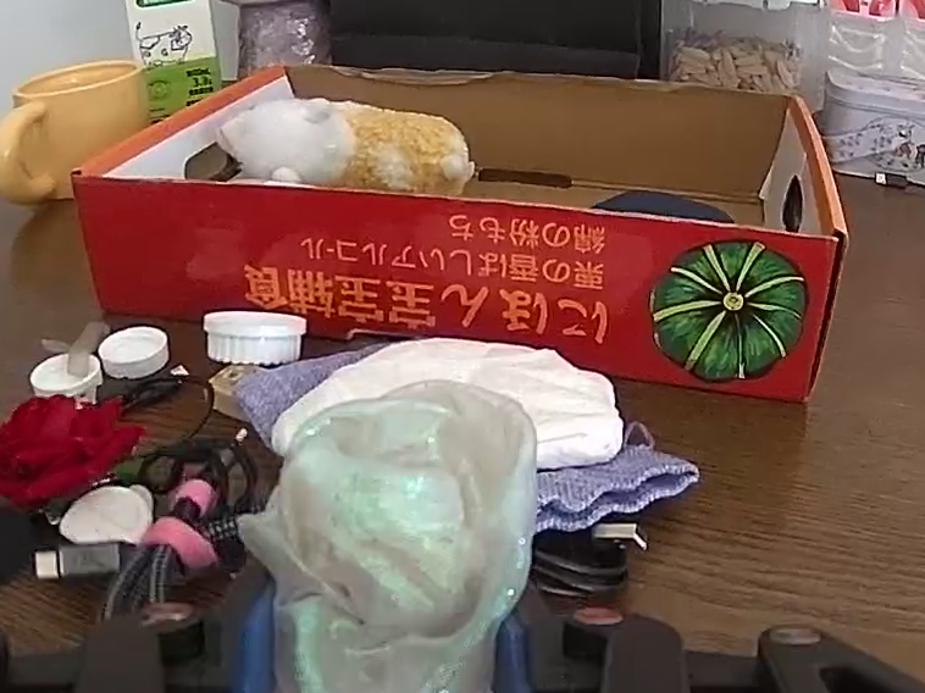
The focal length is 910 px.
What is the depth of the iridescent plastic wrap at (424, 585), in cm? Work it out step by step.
Real size ≈ 3.5 cm
Edge pixels: (265, 564), (516, 597)
Size in the image = √((516 - 265)² + (597 - 564)²) = 253 px
Depth = focal length × real size / size in the image = 910 × 3.5 / 253 = 12.6 cm
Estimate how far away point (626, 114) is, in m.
0.511
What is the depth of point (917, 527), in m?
0.262
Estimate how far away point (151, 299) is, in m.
0.412
